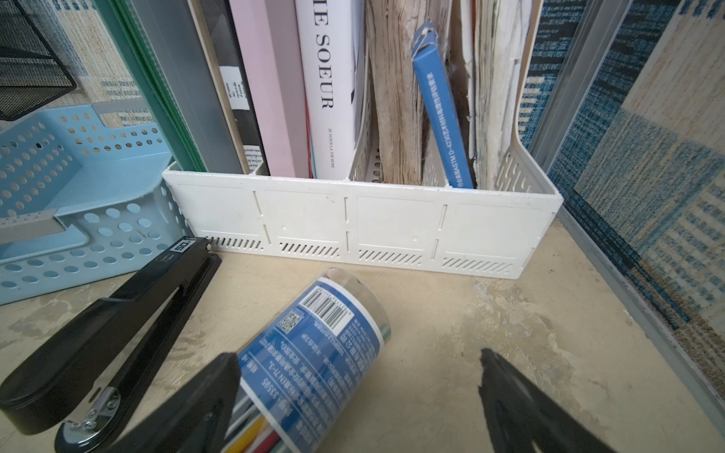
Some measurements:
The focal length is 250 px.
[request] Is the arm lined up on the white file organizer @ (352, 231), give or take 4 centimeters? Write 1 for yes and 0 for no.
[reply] 1
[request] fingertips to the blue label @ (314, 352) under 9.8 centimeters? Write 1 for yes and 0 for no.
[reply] 1
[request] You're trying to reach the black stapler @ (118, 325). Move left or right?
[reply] Left.
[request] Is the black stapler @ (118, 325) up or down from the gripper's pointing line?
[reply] Down.
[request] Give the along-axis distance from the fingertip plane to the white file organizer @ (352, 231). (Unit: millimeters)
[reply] About 144 millimeters.
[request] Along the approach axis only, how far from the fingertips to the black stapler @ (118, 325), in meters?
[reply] About 0.055 meters.
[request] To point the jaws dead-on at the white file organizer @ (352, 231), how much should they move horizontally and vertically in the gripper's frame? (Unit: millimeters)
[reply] Left by 7 millimeters and down by 23 millimeters.
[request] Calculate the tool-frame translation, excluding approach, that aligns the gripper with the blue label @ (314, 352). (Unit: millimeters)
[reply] Left by 24 millimeters and down by 29 millimeters.
